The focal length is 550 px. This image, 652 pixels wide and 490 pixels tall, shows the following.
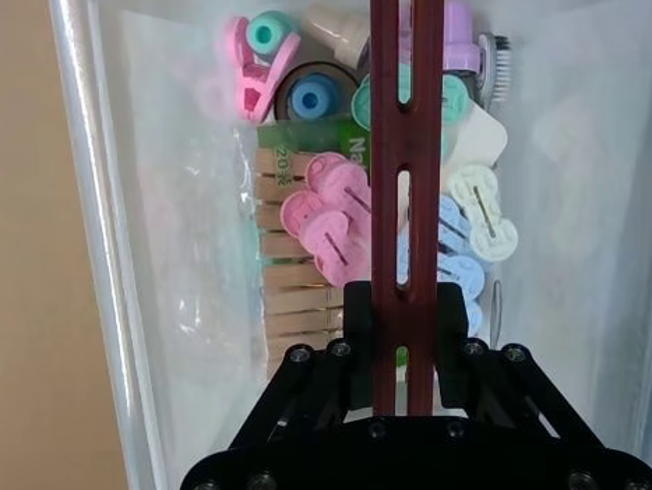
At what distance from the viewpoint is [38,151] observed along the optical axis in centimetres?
38.1

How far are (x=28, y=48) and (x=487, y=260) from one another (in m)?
0.313

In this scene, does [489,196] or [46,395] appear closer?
[489,196]

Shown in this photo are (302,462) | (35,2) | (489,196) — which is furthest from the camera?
(35,2)

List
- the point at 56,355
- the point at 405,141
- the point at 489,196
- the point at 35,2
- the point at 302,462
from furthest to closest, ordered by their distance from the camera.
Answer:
the point at 56,355, the point at 35,2, the point at 489,196, the point at 405,141, the point at 302,462

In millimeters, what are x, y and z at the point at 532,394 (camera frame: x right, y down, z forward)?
(53, 39, 137)

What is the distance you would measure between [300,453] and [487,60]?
0.209 metres

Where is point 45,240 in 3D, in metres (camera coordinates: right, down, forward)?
(-0.198, -0.003, 0.401)

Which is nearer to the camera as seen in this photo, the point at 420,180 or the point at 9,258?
the point at 420,180

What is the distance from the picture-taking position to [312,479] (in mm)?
111

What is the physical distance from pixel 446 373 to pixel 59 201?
0.330 metres

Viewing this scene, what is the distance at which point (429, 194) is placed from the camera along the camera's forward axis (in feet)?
0.502

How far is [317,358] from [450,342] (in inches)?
1.52

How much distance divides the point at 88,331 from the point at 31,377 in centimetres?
6.5

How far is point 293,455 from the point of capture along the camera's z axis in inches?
4.57

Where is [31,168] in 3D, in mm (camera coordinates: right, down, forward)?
(-200, -52, 385)

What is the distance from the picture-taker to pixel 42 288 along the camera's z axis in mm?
413

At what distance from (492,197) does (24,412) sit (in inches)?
15.83

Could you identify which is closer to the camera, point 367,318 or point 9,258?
point 367,318

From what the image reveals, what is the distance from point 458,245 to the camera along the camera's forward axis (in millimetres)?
267

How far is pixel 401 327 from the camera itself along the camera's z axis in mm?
162

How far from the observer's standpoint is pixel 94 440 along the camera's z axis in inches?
17.84

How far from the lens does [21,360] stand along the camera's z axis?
1.424ft
